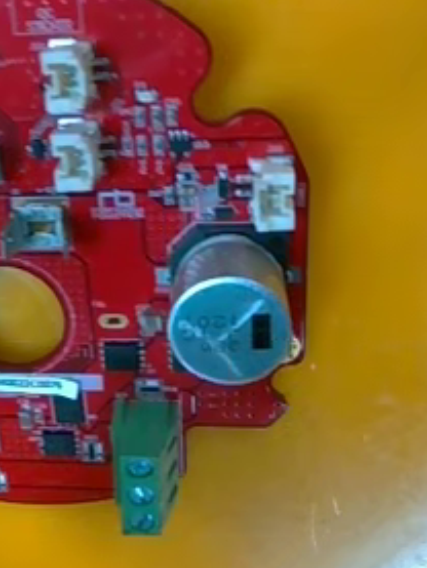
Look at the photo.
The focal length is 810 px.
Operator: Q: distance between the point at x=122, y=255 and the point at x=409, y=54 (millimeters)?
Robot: 51 millimeters
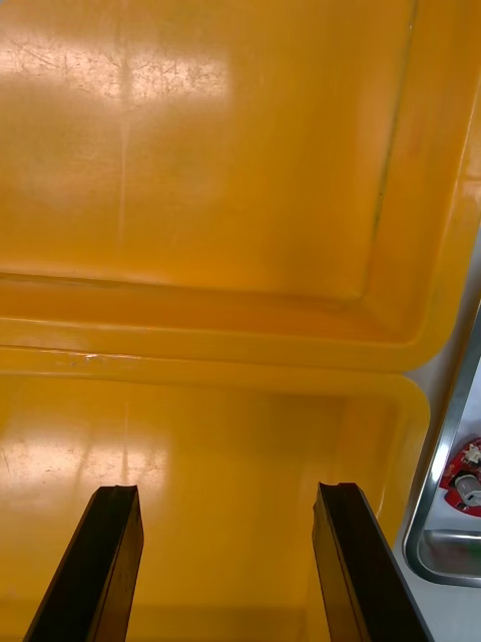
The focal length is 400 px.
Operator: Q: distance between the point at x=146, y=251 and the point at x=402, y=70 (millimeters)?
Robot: 176 millimeters
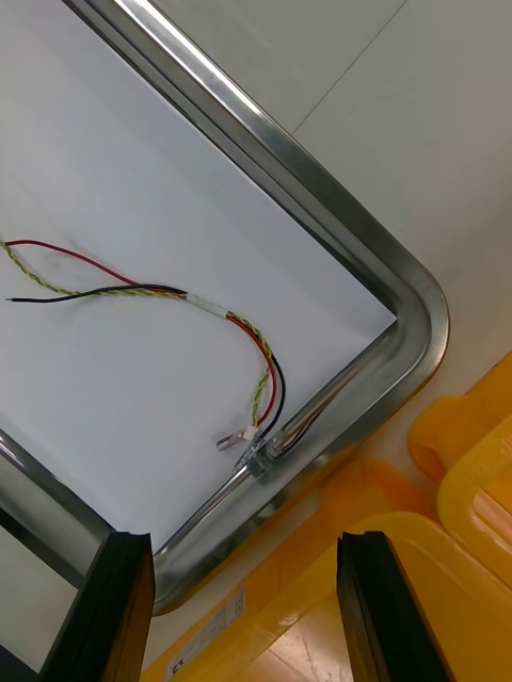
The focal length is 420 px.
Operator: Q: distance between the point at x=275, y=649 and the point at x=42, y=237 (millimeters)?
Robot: 296 millimeters
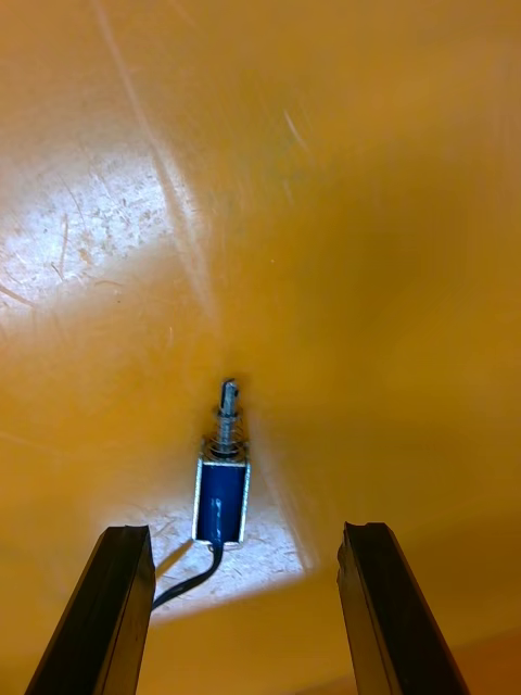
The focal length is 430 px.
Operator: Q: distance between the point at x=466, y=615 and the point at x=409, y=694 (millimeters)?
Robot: 120 millimeters
